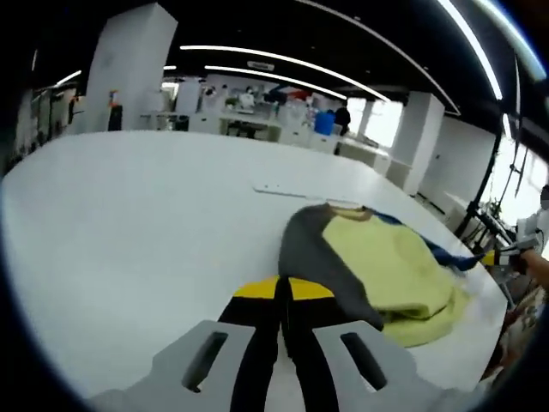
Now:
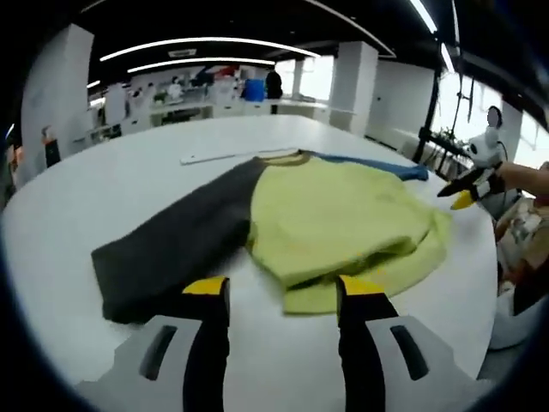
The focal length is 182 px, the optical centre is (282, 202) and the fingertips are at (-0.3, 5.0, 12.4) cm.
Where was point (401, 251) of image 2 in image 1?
[417, 316]
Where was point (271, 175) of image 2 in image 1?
[336, 224]
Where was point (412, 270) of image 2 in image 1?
[420, 334]
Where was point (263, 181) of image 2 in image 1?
[329, 228]
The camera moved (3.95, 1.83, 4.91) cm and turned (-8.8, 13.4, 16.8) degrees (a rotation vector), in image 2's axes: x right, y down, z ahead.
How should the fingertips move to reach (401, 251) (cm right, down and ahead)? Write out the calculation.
In image 1: (417, 316)
Lens distortion: too large to triangulate
Estimated depth ≈ 18.0 cm
Right of the camera ≈ 14.3 cm
Down from the camera ≈ 5.9 cm
Offset = (right, down, depth) - fingertips = (14.3, 5.9, 18.0) - (-0.3, 5.0, 12.4) = (14.6, 0.9, 5.6) cm
Between the fingers? no
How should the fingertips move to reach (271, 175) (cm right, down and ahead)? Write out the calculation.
In image 1: (336, 224)
Lens distortion: small
With the camera's turn undone = (336, 224) rotated by (8.8, -13.4, -16.8) degrees = (292, 186)
Shift in x = 292 - 271 = 21 px
Pixels from centre = 292 - 282 = 10 px
Depth = (focal length * move right - pixels from centre * move ahead) / shift = (182 * 3.95 - 10 * 4.91) / 21 = (718.9 - 49.1) / 21 = 669.8 / 21 = 31.9 cm
Right of the camera = (x - centre x) * depth / focal length = (271 - 282) * 31.9 / 182 = -1.9 cm
Down from the camera = (y - centre y) * depth / focal length = (175 - 202) * 31.9 / 182 = -4.7 cm
Offset = (right, down, depth) - fingertips = (-1.9, -4.7, 31.9) - (-0.3, 5.0, 12.4) = (-1.6, -9.7, 19.5) cm
Between the fingers? no
